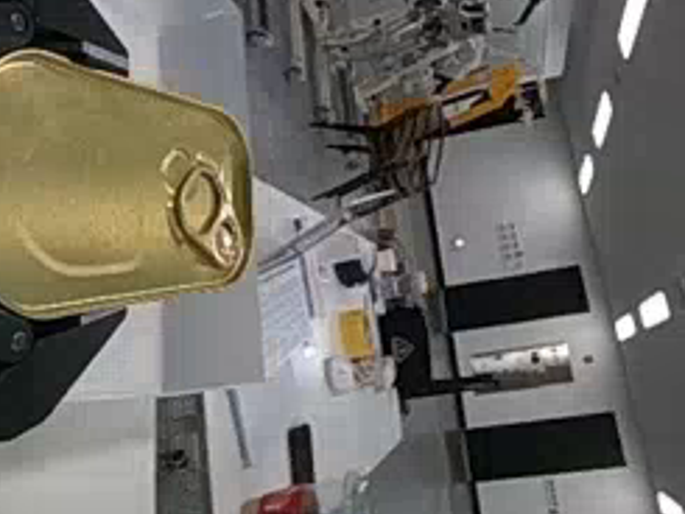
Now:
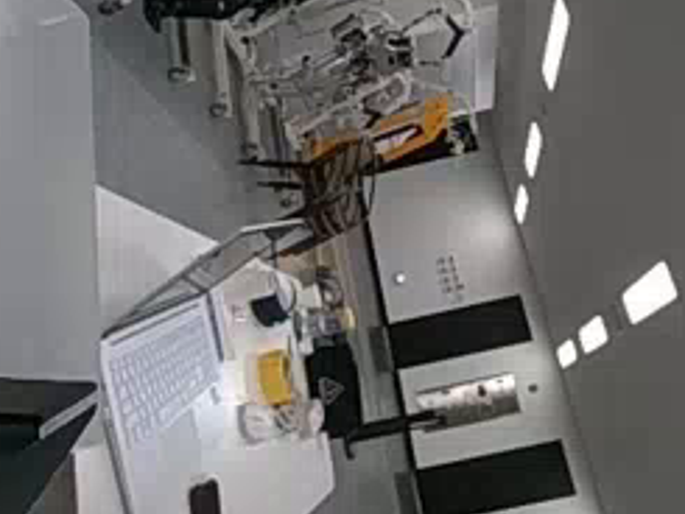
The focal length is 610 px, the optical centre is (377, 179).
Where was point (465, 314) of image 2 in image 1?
[523, 281]
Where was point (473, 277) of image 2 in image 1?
[533, 246]
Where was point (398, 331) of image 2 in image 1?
[454, 294]
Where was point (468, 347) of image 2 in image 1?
[524, 315]
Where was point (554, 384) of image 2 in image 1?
[610, 356]
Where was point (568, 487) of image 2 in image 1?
[619, 458]
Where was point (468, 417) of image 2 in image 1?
[520, 383]
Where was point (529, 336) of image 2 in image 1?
[587, 307]
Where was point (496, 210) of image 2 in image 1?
[560, 180]
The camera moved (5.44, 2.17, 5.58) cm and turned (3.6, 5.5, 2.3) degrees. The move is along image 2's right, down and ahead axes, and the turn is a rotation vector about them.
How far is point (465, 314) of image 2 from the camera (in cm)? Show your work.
In image 1: (523, 281)
Lens distortion: small
Without the rotation = (523, 281) rotated by (-3.6, -5.5, -2.3) degrees = (468, 314)
Shift in x = 468 - 465 = 3 px, too small to triangulate
Depth by eye ≈ 761.2 cm
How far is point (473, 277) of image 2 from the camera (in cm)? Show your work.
In image 1: (533, 246)
Lens distortion: small
Without the rotation = (533, 246) rotated by (-3.6, -5.5, -2.3) degrees = (476, 278)
Shift in x = 476 - 473 = 3 px, too small to triangulate
Depth by eye ≈ 772.1 cm
